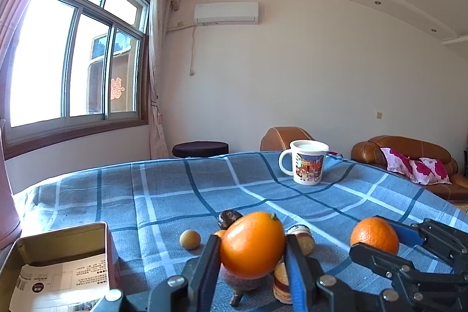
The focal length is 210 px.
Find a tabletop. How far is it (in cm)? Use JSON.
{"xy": [160, 191], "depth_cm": 41.5}
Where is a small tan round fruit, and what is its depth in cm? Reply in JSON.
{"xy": [190, 240], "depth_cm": 25.6}
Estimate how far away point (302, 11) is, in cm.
201.8
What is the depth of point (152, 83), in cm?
201.7
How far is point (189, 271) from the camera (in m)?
0.09
